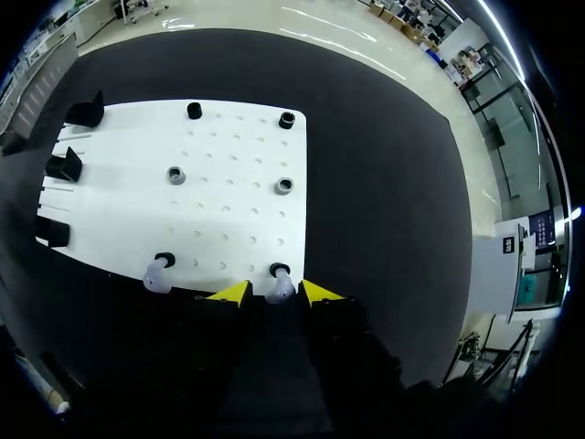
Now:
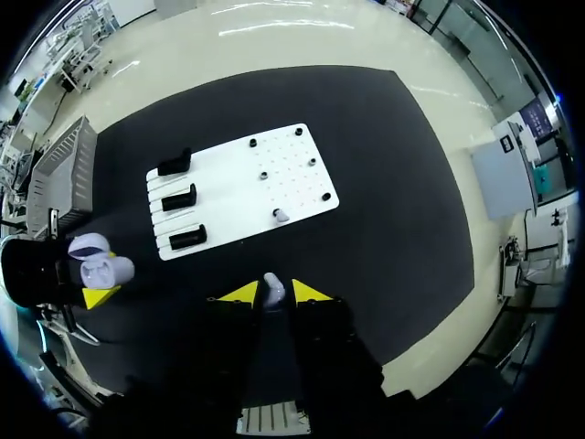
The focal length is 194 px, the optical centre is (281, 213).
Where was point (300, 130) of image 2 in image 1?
[290, 118]
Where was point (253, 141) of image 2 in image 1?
[196, 108]
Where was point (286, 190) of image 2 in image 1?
[204, 224]
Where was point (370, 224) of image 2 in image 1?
hidden
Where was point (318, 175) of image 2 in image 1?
[284, 218]
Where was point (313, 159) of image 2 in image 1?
[288, 182]
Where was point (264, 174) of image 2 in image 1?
[176, 173]
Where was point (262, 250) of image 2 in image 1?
[131, 306]
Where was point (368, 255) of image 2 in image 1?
[314, 380]
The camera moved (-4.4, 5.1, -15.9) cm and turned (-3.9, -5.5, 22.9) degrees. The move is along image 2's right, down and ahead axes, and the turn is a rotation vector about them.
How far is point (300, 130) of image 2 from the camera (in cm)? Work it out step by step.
Same point in image 1: (290, 118)
Lens distortion: too large to triangulate
Depth by eye ≈ 30.7 cm
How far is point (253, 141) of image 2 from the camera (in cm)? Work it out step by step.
Same point in image 1: (196, 108)
Lens distortion: too large to triangulate
Depth by eye ≈ 29.4 cm
